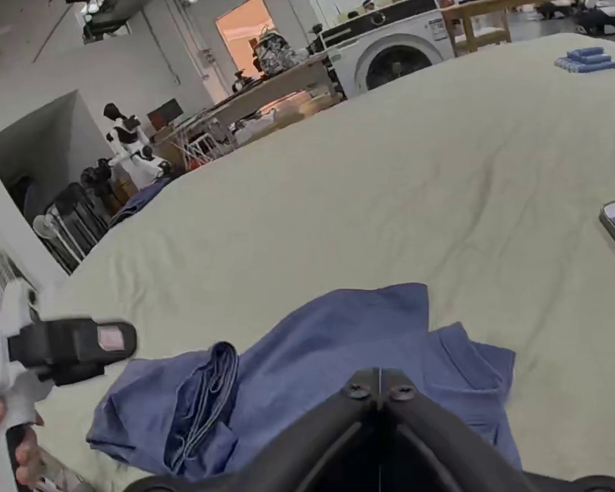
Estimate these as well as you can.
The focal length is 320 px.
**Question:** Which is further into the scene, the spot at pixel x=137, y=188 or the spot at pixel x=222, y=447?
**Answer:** the spot at pixel x=137, y=188

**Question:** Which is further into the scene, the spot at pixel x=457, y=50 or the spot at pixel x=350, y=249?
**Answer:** the spot at pixel x=457, y=50

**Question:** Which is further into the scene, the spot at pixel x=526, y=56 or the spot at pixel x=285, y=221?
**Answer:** the spot at pixel x=526, y=56

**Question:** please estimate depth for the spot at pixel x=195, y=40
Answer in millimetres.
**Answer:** 5538 millimeters

